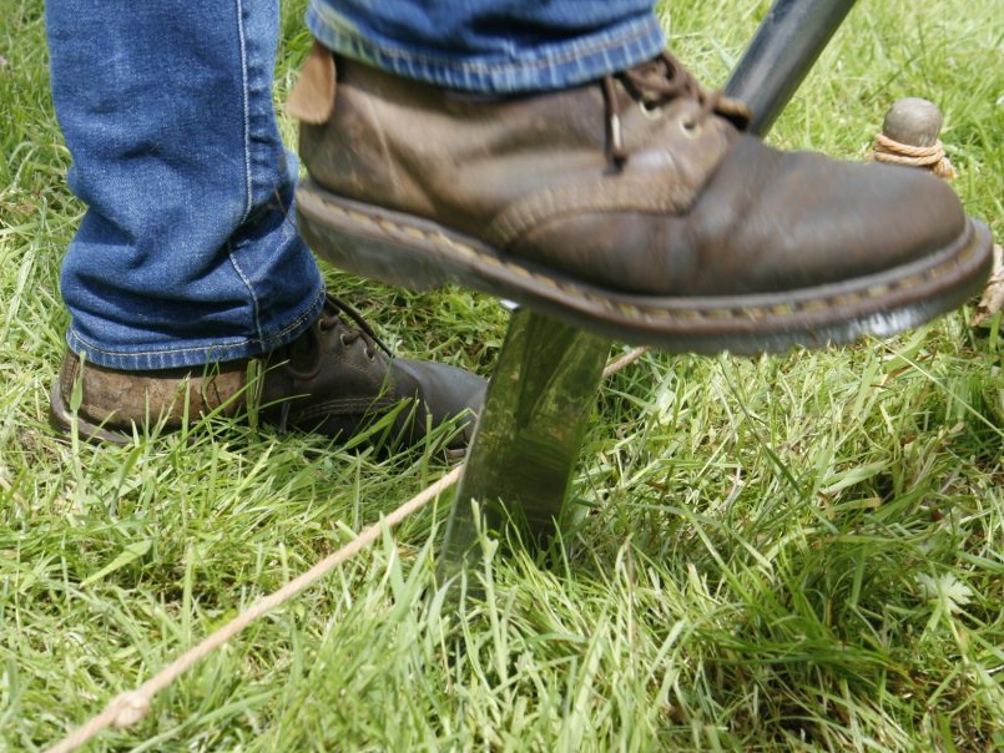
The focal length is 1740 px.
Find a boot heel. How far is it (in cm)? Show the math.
Position in the image: (364, 244)
Edges: (297, 207), (442, 286)
Apparent size = √((442 − 297)² + (286 − 207)²) = 165 px
True size ≈ 7.3 cm
Distance from the camera = focal length × true size / apparent size = 1740 × 7.3 / 165 = 77.0 cm
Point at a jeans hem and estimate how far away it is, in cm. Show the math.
Position in the image: (494, 69)
Edges: (314, 36), (654, 56)
Apparent size = √((654 − 314)² + (56 − 36)²) = 341 px
True size ≈ 14.3 cm
Distance from the camera = focal length × true size / apparent size = 1740 × 14.3 / 341 = 73.0 cm
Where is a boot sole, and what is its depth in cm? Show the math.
Position in the image: (641, 313)
Edges: (312, 248), (980, 288)
Apparent size = √((980 − 312)² + (288 − 248)²) = 669 px
True size ≈ 28.2 cm
Distance from the camera = focal length × true size / apparent size = 1740 × 28.2 / 669 = 73.3 cm
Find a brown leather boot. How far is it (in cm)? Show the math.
Position in the image: (622, 211)
Edges: (303, 151), (987, 271)
Apparent size = √((987 − 303)² + (271 − 151)²) = 694 px
True size ≈ 29.4 cm
Distance from the camera = focal length × true size / apparent size = 1740 × 29.4 / 694 = 73.7 cm
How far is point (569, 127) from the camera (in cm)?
73.7
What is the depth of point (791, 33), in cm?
79.8
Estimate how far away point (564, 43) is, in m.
0.725
